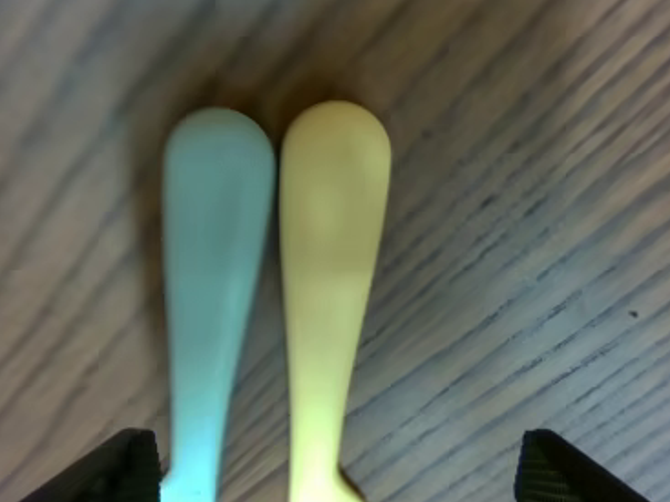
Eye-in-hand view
Q: Compare the depth of the point at <121, 387> and the point at <645, 75>. Which is farther?
[a] the point at <121, 387> [b] the point at <645, 75>
A: a
Q: What's the length of the vector from the point at <121, 387> to the point at <293, 449>?
[a] 1.8 in [b] 1.2 in [c] 0.5 in [d] 0.8 in
A: a
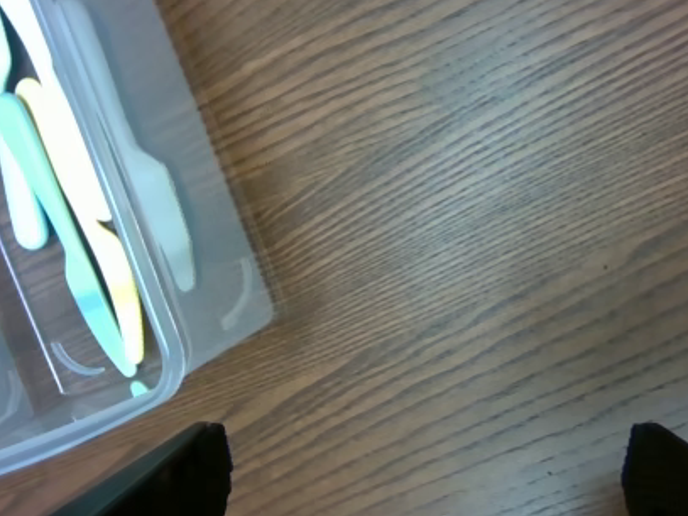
Q: Compare the depth of the point at <61, 283> and the point at <431, 356>. Which is farther?
[a] the point at <61, 283> [b] the point at <431, 356>
A: a
Q: What's the length of the vector from the point at <61, 283> to the point at <195, 139>?
[a] 5.0 in [b] 15.8 in [c] 8.9 in
A: a
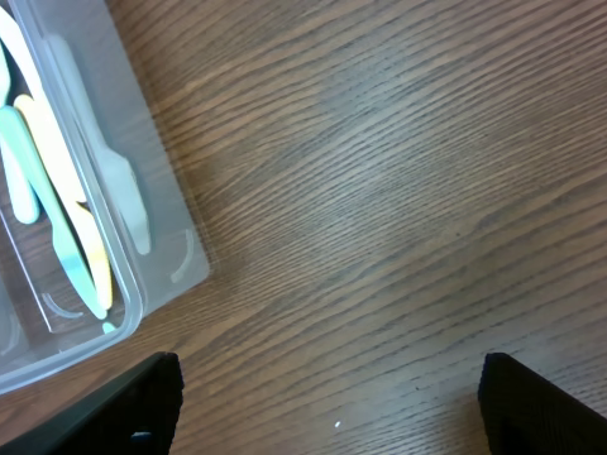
Q: Compare the depth of the point at <91, 121> and the point at <373, 177>. Which is farther?
[a] the point at <91, 121> [b] the point at <373, 177>
A: a
Q: What's the length of the vector from the point at <20, 119> to the point at <373, 177>?
[a] 27.7 in [b] 10.6 in [c] 17.1 in [d] 44.9 in
A: b
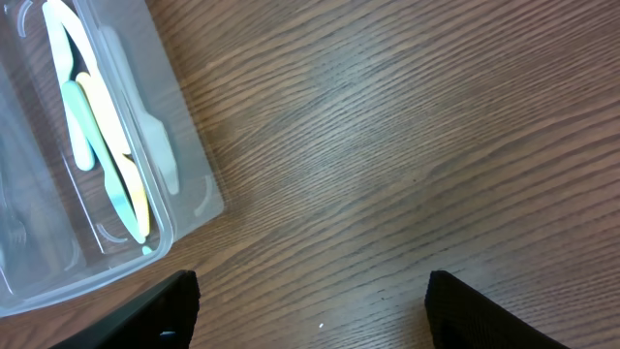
Q: Compare the depth of the point at <297, 125> and the point at <39, 124>. Which is farther?
[a] the point at <297, 125> [b] the point at <39, 124>
A: b
Q: What's the length of the vector from the point at <237, 333> to the point at <142, 203>?
[a] 13.2 in [b] 6.3 in [c] 3.0 in
A: b
